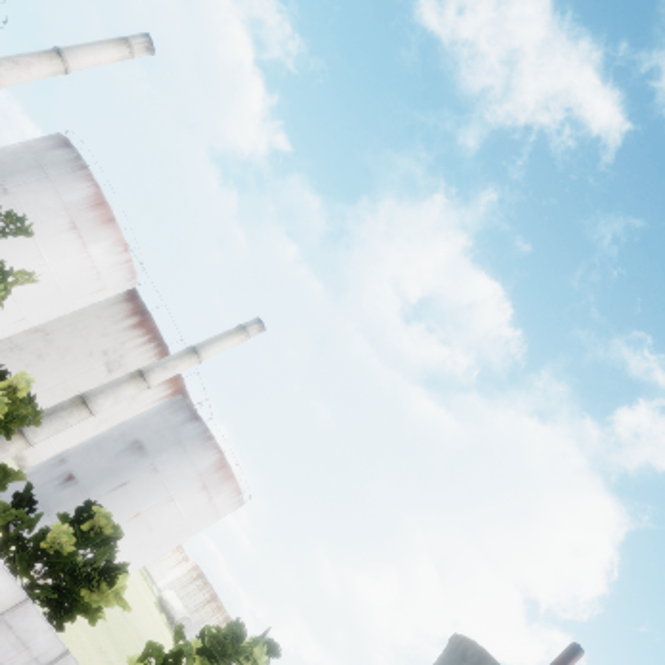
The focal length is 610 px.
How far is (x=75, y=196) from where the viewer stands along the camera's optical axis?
163 ft

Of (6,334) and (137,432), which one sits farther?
(137,432)

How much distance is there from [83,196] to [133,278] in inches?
300

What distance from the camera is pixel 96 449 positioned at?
193 feet

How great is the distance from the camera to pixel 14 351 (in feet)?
281

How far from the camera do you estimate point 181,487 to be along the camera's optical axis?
57.9m

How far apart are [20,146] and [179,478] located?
29256 millimetres

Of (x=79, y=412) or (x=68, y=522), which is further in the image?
(x=79, y=412)

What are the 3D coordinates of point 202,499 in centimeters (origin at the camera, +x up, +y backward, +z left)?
(-1583, -5890, 1164)

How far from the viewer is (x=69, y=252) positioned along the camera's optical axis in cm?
4973

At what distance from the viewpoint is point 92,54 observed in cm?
4958

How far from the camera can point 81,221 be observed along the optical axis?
4965 centimetres

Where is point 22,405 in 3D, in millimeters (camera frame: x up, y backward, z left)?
(-2701, -23362, 10550)

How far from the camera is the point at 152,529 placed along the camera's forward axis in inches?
2249

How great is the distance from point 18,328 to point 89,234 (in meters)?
9.51

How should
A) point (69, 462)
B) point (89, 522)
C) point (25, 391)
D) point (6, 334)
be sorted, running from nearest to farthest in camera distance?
point (25, 391), point (89, 522), point (6, 334), point (69, 462)

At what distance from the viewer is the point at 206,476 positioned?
58.8 metres

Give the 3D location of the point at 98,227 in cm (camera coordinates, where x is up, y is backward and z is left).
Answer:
(759, -5026, 1694)

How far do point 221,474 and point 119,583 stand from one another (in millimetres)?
32241

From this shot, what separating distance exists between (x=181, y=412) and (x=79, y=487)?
10.5 m

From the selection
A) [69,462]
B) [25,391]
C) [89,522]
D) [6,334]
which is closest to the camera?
[25,391]

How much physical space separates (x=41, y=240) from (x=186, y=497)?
2477cm
